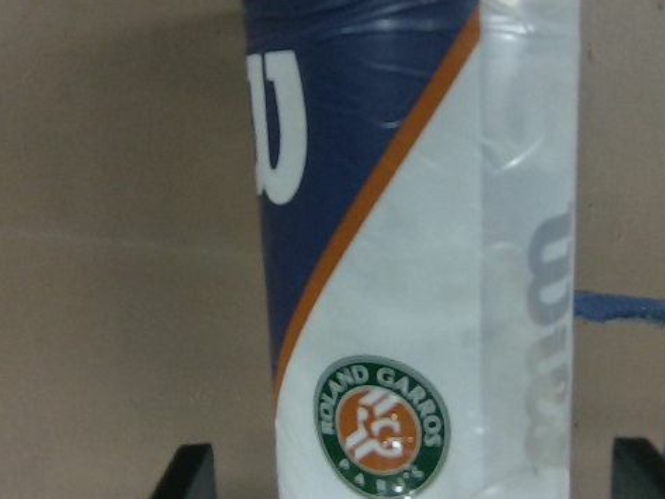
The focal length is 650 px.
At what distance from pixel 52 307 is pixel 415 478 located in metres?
0.112

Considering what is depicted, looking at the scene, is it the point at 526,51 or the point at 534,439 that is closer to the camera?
the point at 526,51

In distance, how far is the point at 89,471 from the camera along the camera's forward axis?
0.643 ft

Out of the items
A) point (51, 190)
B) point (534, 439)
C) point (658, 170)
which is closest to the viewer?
point (534, 439)

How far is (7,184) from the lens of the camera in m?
0.176

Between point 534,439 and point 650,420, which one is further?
point 650,420

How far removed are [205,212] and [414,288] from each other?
83mm

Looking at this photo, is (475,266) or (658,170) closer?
(475,266)

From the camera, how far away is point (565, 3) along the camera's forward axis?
0.442ft

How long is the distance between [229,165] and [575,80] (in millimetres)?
94

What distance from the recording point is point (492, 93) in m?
0.117

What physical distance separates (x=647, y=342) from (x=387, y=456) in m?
0.131

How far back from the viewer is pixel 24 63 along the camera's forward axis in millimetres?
171

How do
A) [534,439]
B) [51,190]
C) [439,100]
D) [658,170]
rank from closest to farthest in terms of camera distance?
[439,100], [534,439], [51,190], [658,170]

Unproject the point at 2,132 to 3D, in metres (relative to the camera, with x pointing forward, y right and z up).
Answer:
(0.174, -0.087, 0.031)

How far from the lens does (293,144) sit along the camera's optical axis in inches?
4.79

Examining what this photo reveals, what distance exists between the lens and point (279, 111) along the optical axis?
122 mm

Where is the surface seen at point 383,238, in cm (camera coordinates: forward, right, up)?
(12.0, 0.9, 0.2)

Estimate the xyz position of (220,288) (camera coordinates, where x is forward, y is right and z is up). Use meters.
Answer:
(0.191, -0.032, -0.011)

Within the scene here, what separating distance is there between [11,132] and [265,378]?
3.85 inches

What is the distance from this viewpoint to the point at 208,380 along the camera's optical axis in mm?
196

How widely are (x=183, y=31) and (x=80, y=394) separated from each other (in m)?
0.106

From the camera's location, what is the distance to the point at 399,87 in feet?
0.373
